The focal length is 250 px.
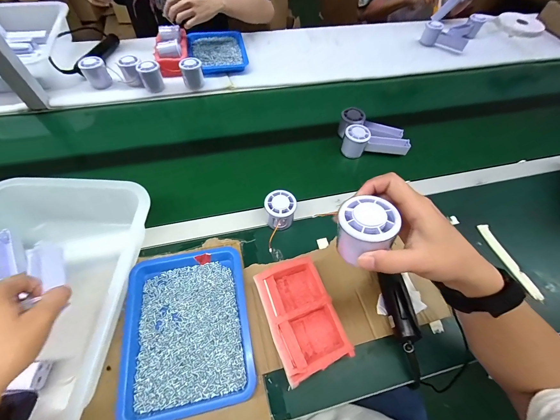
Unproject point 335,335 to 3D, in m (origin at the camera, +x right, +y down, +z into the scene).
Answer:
(0.083, 0.187, 0.379)

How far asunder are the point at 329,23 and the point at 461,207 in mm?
1923

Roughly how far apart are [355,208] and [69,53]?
2.981 ft

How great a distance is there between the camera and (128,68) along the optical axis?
664 millimetres

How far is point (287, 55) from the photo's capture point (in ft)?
2.937

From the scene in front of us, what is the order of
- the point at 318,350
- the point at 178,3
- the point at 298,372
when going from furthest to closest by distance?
1. the point at 178,3
2. the point at 318,350
3. the point at 298,372

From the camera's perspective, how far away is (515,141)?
989 millimetres

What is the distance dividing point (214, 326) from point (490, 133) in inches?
52.03

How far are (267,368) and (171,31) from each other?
907mm

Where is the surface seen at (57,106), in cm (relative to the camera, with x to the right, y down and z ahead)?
(-57.2, -26.5, 65.2)

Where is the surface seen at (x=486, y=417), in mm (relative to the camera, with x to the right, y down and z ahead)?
(723, 727, 888)

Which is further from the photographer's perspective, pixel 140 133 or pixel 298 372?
pixel 140 133

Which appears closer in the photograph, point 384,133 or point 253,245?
point 253,245

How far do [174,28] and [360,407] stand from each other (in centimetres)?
104.1

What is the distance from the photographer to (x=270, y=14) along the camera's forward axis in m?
0.857

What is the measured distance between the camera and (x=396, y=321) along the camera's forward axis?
377 millimetres

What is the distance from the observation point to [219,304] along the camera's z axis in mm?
401

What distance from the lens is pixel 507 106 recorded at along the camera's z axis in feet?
3.043

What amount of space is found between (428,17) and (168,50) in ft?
3.364

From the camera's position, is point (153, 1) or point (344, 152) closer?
point (344, 152)

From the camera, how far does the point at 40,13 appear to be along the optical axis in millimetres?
753

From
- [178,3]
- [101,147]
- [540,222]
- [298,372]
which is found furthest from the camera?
[101,147]

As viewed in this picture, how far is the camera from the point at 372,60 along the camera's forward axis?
1.061m
